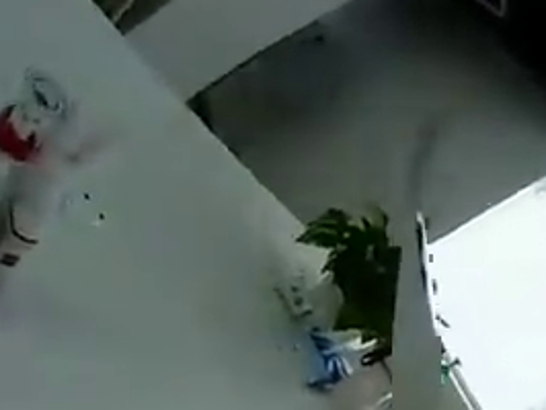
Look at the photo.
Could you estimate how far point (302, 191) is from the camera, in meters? Point (302, 191) sits 2.876 m from the camera.
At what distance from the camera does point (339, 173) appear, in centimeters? Point (339, 173) sits 281.0 cm from the camera.
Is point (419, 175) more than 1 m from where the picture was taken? yes
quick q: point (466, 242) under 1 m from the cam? no
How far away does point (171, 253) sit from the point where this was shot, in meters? The z-distance from the camera to point (171, 253) is 0.668 m.
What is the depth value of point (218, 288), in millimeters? The depth of point (218, 288) is 743 mm.
